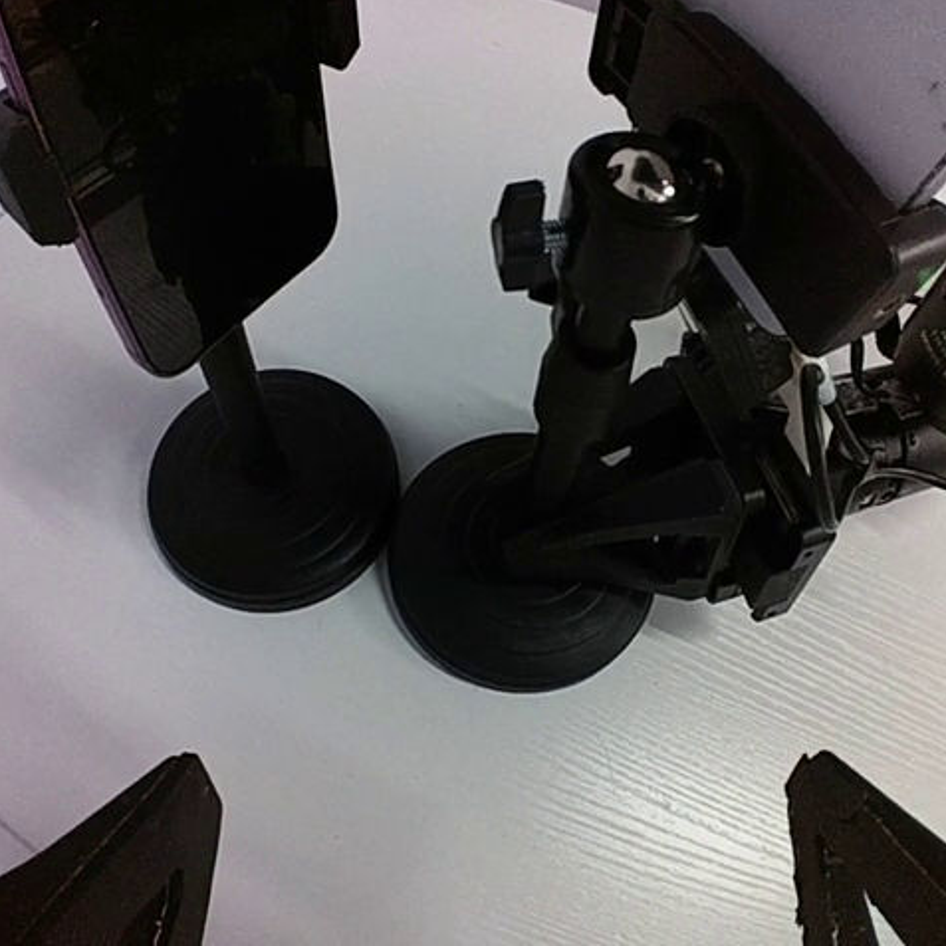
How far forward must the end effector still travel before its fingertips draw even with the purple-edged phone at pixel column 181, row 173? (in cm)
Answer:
about 7.1 cm
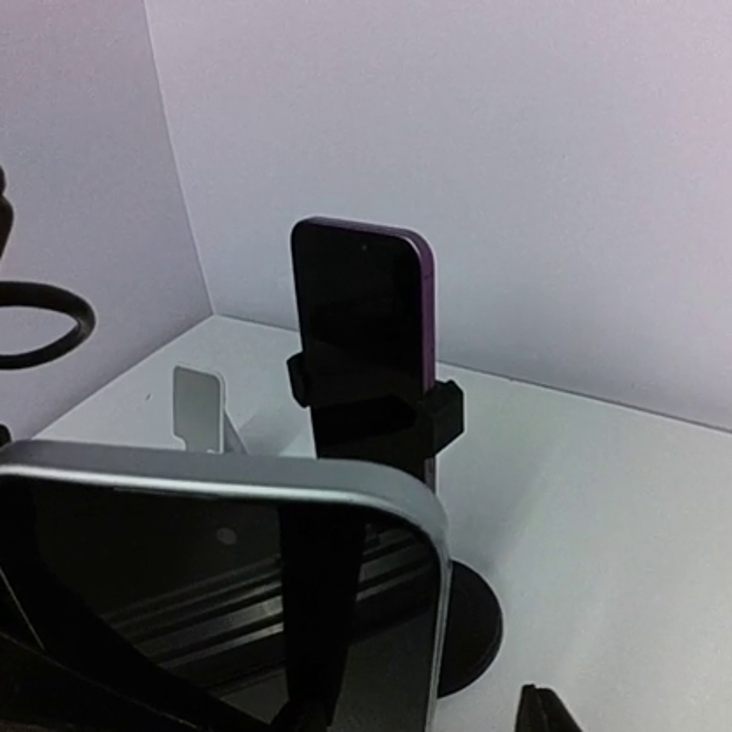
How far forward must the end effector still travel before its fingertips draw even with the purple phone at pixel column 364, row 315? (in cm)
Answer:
about 17.3 cm
